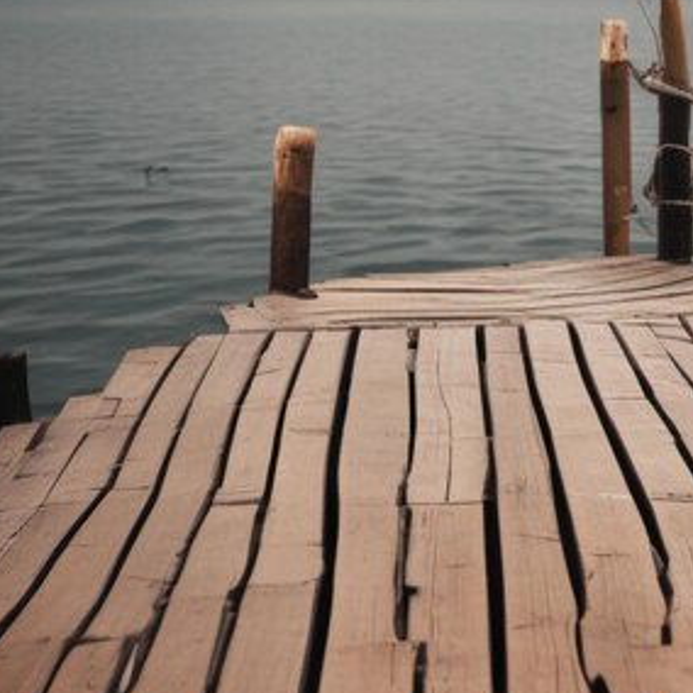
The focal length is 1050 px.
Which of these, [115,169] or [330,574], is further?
[115,169]

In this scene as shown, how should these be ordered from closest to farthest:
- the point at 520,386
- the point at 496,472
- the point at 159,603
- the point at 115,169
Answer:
the point at 159,603, the point at 496,472, the point at 520,386, the point at 115,169

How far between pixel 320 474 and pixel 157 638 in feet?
3.70

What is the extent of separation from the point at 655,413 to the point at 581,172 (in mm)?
14945

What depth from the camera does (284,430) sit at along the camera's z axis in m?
4.61

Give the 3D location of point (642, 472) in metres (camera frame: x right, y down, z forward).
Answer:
(1.13, 0.48, 3.99)

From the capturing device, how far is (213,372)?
17.9ft

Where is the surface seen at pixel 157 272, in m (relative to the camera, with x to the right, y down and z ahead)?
(-2.24, -0.92, 12.84)

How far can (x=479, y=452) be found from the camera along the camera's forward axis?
167 inches

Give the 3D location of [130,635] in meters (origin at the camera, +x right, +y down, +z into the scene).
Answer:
(-0.59, 0.79, 3.16)

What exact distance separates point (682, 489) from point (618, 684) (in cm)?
123

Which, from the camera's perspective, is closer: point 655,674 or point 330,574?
point 655,674

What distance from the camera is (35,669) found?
3.03 meters

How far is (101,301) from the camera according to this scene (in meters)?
11.7

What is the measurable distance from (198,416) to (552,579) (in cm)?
211

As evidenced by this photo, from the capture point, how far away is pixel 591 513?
3.66 meters

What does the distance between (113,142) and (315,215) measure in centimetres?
790

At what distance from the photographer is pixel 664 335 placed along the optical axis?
5.76 metres

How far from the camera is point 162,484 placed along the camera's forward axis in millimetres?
4219

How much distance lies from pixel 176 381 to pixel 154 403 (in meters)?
0.29

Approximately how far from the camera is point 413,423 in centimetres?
461

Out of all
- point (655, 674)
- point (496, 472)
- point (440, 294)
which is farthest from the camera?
point (440, 294)

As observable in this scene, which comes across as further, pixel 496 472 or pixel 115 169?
pixel 115 169
